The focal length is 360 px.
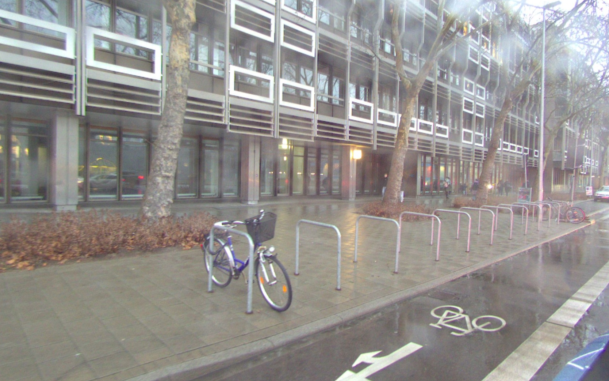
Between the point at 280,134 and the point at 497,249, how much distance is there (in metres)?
9.89

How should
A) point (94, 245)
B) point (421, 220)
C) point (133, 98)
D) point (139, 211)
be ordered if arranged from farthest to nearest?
point (421, 220) → point (133, 98) → point (139, 211) → point (94, 245)

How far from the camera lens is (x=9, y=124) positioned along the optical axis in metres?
12.2

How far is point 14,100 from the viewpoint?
991 centimetres

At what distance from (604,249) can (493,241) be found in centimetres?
237

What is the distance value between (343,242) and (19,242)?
6.11m

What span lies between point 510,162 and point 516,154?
1.65 metres

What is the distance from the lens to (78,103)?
32.8 ft

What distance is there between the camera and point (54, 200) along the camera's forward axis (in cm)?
1121

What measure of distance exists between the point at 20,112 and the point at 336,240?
12.1 metres

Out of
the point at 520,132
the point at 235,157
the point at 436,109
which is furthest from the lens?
the point at 520,132

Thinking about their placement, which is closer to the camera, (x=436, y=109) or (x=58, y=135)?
(x=58, y=135)

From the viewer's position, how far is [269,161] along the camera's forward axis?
69.6 ft

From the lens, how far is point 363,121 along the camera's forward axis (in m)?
20.0

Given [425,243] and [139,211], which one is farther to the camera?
[425,243]

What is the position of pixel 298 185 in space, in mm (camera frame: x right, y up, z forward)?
(-379, 301, 23342)

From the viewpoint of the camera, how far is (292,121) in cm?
1752

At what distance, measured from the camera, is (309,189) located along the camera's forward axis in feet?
82.5

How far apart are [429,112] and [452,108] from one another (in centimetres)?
484

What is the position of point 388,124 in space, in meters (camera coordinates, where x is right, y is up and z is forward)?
(5.43, 4.12, 23.63)

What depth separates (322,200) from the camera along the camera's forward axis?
1963cm

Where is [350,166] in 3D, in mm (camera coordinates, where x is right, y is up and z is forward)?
(2738, 1364, 21705)

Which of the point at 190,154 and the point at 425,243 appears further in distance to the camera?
the point at 190,154
